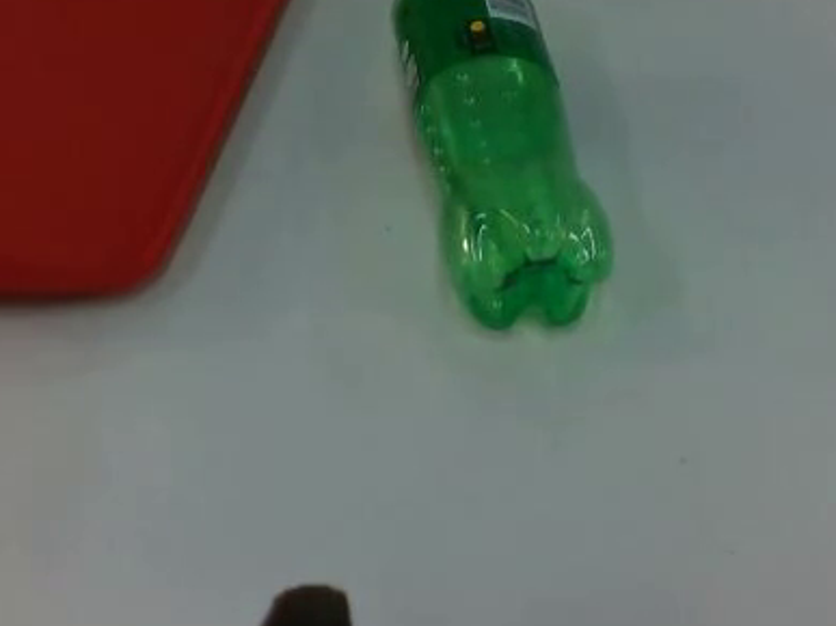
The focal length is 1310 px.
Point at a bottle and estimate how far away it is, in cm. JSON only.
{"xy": [526, 229], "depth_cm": 46.5}
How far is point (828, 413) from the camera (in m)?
0.467
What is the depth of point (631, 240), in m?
0.522
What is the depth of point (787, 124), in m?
0.563
